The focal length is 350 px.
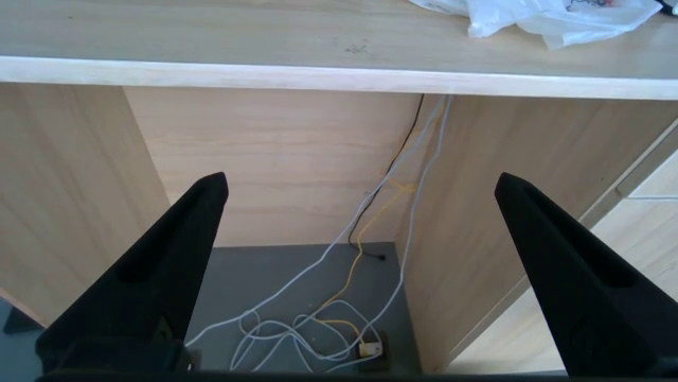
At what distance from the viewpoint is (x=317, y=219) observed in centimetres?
122.2

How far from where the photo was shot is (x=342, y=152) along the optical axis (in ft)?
3.311

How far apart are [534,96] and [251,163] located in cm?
83.7

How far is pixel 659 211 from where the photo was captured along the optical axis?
0.459 metres

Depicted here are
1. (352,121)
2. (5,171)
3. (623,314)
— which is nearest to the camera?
(623,314)

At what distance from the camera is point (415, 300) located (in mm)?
1141

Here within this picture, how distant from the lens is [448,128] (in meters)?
0.892

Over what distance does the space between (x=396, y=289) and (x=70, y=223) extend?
954 millimetres

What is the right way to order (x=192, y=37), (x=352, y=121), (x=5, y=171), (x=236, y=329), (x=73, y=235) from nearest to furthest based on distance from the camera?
(x=192, y=37) → (x=5, y=171) → (x=73, y=235) → (x=352, y=121) → (x=236, y=329)

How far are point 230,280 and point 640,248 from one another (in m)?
1.103

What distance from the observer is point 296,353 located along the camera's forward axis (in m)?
1.092

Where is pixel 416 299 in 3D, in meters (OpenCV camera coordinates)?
(0.232, 0.313, 1.130)

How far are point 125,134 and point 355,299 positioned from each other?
83.8cm

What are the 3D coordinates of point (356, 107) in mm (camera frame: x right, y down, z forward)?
(32, -241, 904)

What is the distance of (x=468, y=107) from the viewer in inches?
31.17

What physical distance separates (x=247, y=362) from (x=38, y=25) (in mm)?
1014

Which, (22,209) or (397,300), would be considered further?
(397,300)

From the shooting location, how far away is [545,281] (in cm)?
10.3

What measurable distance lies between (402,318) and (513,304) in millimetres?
581

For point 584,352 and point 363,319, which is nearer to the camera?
point 584,352

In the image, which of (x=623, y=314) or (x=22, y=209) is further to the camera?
(x=22, y=209)

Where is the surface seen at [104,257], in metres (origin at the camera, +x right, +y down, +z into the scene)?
(-0.509, 0.117, 0.739)

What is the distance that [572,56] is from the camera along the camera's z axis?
31.3cm
